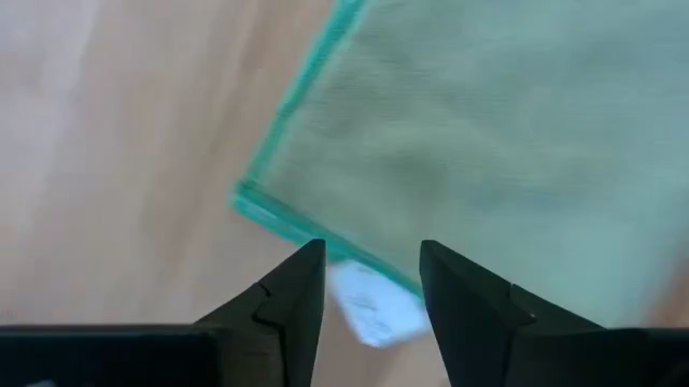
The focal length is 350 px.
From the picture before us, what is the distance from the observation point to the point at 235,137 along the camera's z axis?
157 millimetres

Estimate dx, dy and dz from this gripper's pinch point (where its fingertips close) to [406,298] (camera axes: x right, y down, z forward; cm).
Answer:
(1.9, 3.1, 6.3)

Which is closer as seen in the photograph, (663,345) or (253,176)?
(663,345)

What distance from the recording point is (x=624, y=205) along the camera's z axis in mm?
168

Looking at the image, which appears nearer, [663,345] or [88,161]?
[663,345]

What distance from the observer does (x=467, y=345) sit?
0.075 m

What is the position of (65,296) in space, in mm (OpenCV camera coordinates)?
(-136, 48, 166)

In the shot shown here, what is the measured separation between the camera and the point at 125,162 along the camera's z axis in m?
0.157

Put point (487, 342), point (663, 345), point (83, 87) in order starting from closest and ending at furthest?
point (663, 345) → point (487, 342) → point (83, 87)

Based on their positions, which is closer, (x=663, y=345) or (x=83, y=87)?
(x=663, y=345)

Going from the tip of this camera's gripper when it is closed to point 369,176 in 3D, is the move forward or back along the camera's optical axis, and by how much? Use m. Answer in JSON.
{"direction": "forward", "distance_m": 0.052}

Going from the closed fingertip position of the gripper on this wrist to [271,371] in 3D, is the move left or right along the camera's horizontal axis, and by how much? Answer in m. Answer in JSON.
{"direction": "left", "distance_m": 0.021}

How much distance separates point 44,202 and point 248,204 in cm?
9.3

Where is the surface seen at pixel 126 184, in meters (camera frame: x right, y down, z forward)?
(-0.101, -0.006, 0.158)

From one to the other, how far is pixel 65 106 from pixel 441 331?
17.7 centimetres

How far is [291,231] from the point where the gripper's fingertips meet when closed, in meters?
0.066

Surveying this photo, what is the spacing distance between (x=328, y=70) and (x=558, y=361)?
0.136 metres

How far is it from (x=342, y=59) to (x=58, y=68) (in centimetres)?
12.3

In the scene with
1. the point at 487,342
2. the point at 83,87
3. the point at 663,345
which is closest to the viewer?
the point at 663,345

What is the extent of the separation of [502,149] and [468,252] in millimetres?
51

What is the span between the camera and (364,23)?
15.0 centimetres

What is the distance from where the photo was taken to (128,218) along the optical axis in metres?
0.161

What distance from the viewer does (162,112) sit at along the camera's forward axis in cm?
15.4

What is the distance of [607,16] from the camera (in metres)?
0.153

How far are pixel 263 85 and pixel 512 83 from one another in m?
0.112

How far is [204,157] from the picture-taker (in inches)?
6.21

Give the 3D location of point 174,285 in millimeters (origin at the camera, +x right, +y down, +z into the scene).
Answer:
(-83, 43, 167)
